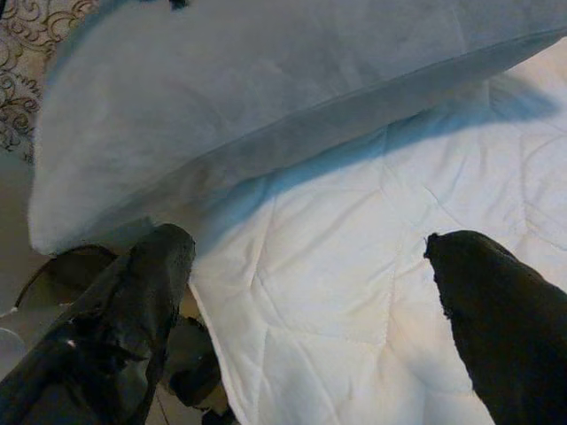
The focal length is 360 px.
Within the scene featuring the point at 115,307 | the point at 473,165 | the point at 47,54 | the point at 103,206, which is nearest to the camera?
the point at 115,307

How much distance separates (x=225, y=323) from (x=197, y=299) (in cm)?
4.4

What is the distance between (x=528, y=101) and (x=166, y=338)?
1.184 feet

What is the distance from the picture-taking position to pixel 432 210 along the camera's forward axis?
0.910 ft

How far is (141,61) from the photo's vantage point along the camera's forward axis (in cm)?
24.9

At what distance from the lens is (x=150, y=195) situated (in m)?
0.247

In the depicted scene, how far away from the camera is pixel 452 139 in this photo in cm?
30.9

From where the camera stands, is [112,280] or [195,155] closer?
[112,280]

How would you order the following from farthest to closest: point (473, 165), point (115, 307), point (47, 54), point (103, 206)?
point (47, 54) → point (473, 165) → point (103, 206) → point (115, 307)

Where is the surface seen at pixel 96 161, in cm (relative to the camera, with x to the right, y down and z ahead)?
(-12.3, -3.1, 23.2)

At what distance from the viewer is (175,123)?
23.2cm

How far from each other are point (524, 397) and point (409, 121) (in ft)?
0.969

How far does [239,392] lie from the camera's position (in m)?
0.275

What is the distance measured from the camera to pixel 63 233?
0.791 ft

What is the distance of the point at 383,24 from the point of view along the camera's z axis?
228mm

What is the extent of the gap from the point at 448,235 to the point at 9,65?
531 millimetres

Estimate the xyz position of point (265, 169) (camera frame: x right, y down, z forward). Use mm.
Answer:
(-15, -32, 286)

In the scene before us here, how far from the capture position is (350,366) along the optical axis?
0.236 metres

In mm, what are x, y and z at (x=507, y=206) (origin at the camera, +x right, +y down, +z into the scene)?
(166, -2, 266)

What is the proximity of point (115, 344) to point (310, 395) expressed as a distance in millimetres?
211

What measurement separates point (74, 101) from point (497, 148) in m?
0.337

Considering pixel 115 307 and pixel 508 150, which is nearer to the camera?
pixel 115 307

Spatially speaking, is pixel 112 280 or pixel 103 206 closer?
pixel 112 280
